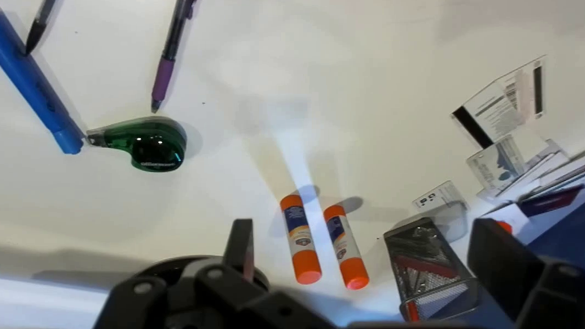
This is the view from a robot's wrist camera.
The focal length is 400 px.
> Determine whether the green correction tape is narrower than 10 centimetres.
yes
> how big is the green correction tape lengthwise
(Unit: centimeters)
8.3 centimetres
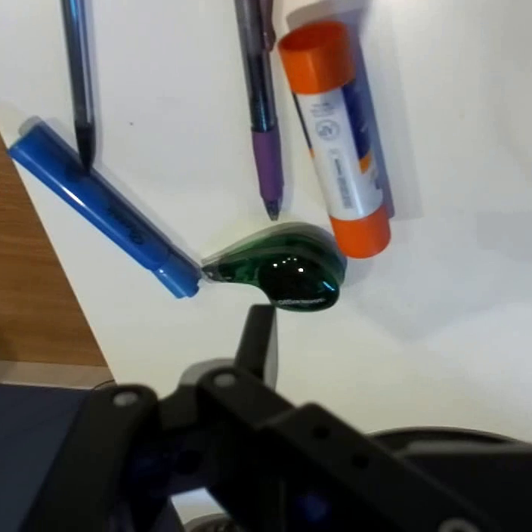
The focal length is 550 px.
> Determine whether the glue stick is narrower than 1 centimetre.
no
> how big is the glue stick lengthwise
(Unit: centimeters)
10.7 centimetres
